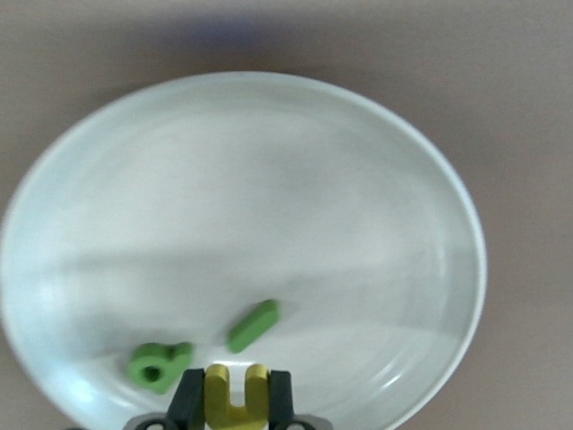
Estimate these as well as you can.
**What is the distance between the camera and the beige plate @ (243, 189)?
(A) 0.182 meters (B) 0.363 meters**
A

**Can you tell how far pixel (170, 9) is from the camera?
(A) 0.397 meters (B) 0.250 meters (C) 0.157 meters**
C

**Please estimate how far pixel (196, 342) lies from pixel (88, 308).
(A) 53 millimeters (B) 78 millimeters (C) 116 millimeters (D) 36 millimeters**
A

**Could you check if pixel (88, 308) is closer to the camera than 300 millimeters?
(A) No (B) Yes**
B

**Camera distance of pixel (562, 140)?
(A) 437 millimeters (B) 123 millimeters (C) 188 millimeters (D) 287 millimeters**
C

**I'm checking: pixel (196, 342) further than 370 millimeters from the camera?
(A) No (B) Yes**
A

